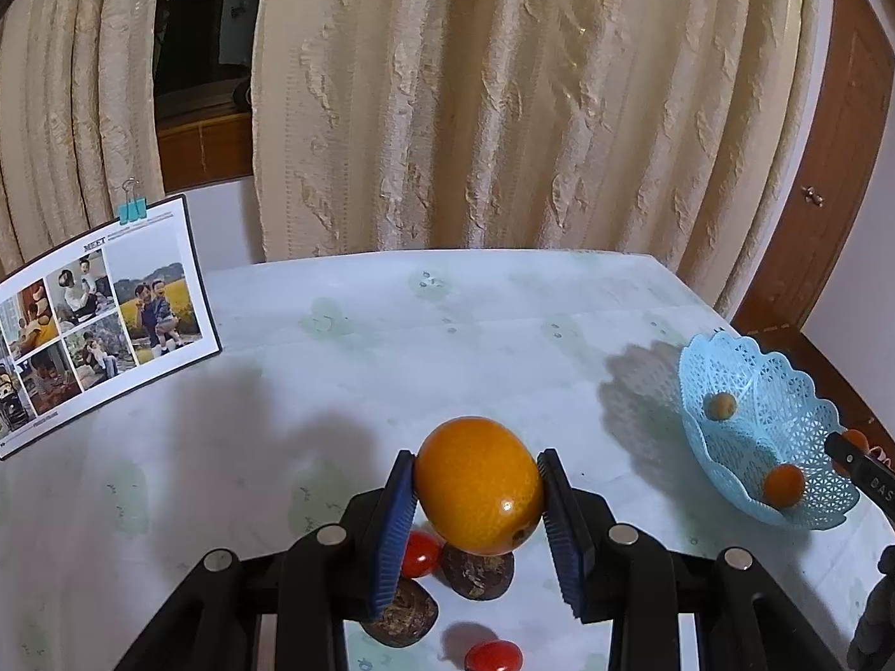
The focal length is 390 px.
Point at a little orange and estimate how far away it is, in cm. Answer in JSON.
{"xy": [783, 487], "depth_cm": 23.3}
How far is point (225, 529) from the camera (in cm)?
19.0
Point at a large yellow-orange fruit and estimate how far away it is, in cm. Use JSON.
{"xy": [475, 475], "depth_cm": 9.9}
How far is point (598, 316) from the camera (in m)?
0.419
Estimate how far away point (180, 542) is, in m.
0.173
